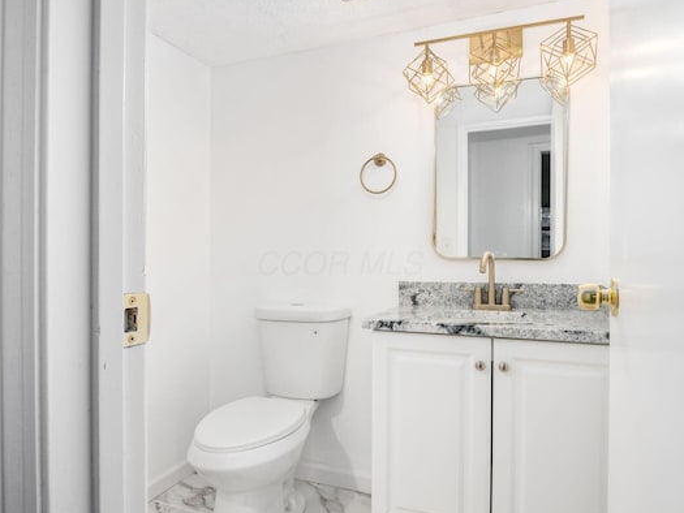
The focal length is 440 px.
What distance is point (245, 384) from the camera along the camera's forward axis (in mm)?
2344

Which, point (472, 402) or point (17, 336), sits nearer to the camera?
point (17, 336)

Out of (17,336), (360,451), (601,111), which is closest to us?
(17,336)

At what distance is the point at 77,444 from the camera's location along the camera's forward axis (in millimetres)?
484

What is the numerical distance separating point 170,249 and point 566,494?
1.89 meters

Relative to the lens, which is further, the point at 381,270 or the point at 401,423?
the point at 381,270

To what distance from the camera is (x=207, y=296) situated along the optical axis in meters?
2.43

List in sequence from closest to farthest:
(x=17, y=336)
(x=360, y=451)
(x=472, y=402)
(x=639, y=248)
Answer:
(x=17, y=336)
(x=639, y=248)
(x=472, y=402)
(x=360, y=451)

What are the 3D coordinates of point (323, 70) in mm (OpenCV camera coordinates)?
(-91, -919, 2210)

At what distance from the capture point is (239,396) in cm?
236

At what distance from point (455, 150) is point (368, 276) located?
2.28 feet

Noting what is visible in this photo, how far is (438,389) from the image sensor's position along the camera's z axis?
1.48m

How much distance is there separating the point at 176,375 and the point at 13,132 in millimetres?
1944

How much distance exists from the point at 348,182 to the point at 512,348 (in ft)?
3.65

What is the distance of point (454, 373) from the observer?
1467 millimetres

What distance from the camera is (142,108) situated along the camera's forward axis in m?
0.56

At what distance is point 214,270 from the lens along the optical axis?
7.95 feet

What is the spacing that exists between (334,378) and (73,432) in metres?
1.64

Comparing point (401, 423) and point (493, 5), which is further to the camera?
point (493, 5)

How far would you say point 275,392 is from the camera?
6.74 ft

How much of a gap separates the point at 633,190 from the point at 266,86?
6.66ft

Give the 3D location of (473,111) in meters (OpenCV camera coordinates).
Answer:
(0.57, -0.63, 1.95)

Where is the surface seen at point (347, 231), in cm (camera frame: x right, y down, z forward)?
(2, -12, 215)
